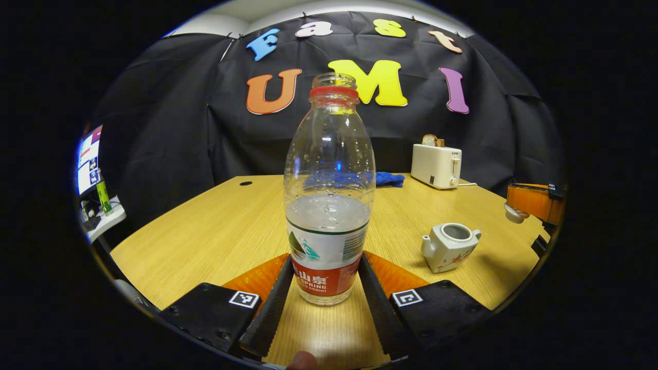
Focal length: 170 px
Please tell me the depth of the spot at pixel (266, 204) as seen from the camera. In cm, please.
Roughly 38.8 cm.
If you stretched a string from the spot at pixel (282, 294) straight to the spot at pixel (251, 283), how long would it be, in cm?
Roughly 2.3 cm.
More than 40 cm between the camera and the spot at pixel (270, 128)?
Yes.
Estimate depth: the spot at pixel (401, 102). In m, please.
Roughly 0.568 m.
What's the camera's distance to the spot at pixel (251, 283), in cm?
Roughly 8.4 cm.
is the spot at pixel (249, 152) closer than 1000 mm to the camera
Yes.
